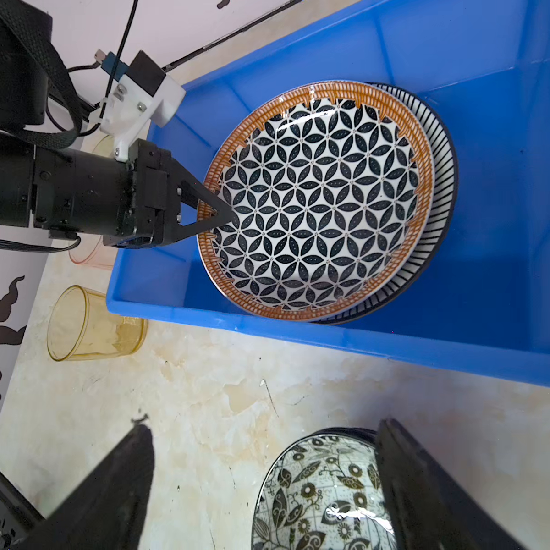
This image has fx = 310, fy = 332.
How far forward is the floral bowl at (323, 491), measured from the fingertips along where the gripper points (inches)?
The floral bowl at (323, 491) is 2.2 in ahead.
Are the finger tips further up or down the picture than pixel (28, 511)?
The finger tips are further up in the picture.
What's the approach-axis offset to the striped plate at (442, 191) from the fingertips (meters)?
0.142 m from the fingertips.
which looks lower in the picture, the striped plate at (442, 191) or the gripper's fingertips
In the picture, the gripper's fingertips appear lower than the striped plate at (442, 191).
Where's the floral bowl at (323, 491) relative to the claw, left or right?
That's right.
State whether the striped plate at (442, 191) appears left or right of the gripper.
Right!
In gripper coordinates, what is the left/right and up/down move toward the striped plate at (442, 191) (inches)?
It's 4.8 in right and 1.3 in up in the gripper's frame.
